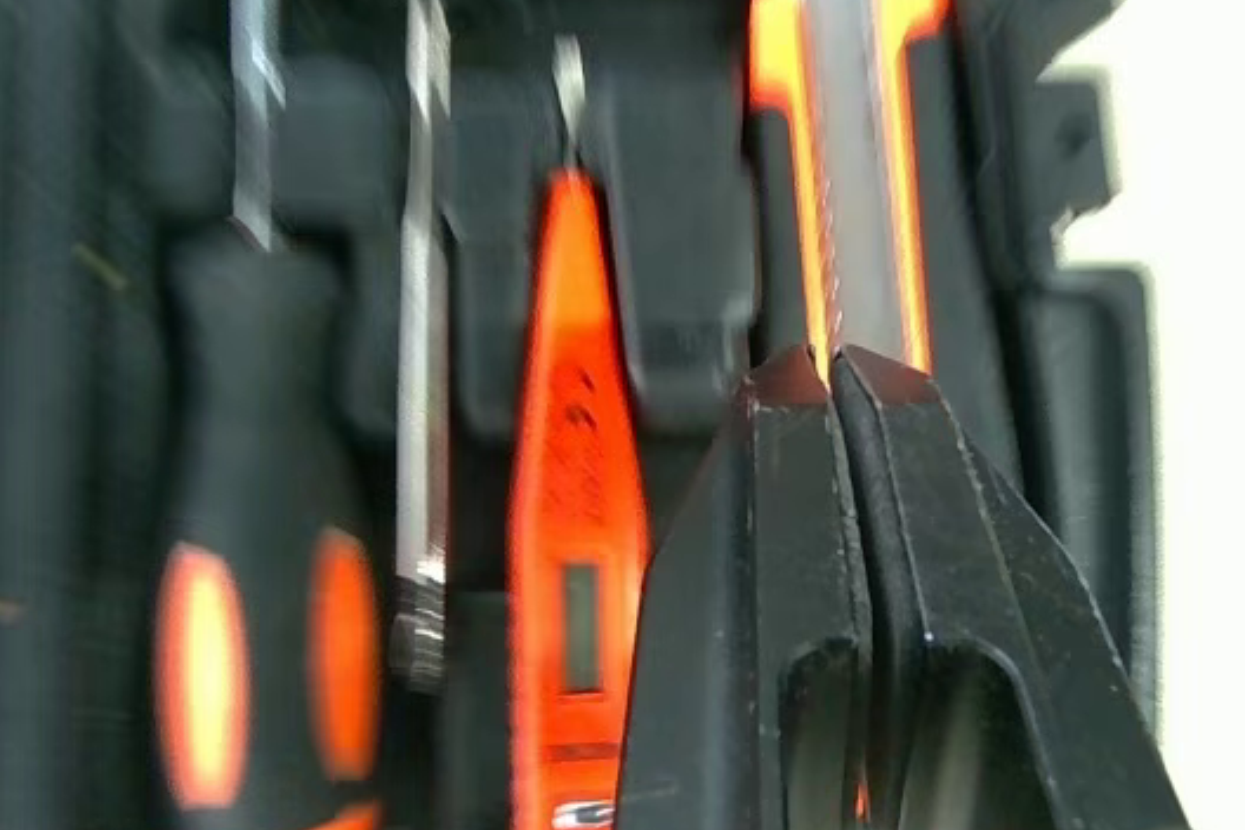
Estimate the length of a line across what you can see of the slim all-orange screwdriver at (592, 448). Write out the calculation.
True span ≈ 1.5 cm
Edges: (519, 448), (633, 448)
Span in the image = 633 - 519 = 114 px
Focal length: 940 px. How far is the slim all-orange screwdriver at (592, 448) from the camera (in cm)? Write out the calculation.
Depth = focal length * true span / span in the image = 940 * 1.5 / 114 = 12.4 cm
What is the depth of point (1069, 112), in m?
0.129
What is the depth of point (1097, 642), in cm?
6.2
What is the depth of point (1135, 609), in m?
0.124
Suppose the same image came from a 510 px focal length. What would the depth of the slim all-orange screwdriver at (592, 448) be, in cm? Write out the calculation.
Depth = focal length * true span / span in the image = 510 * 1.5 / 114 = 6.7 cm
